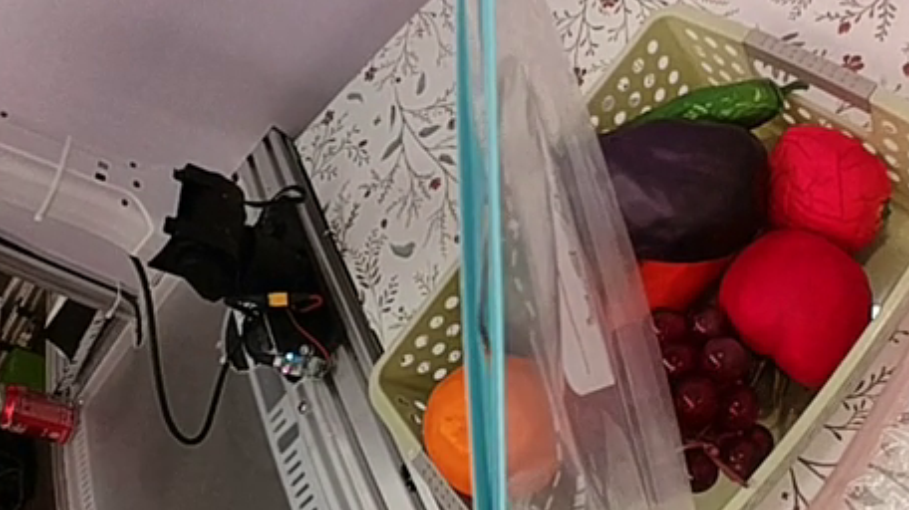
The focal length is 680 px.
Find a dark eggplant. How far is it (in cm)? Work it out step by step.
Position in the image: (690, 182)
Edges: (678, 120), (704, 259)
Size in the image = √((704 − 678)² + (259 − 120)²) = 141 px
Physical size ≈ 6.9 cm
Distance from the camera = focal length × physical size ÷ size in the image = 680 × 6.9 ÷ 141 = 33.3 cm
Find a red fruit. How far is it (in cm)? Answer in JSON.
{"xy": [726, 361], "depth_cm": 28.0}
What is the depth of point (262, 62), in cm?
68.6
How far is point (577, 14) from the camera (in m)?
0.531
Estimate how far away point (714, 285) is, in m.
0.367
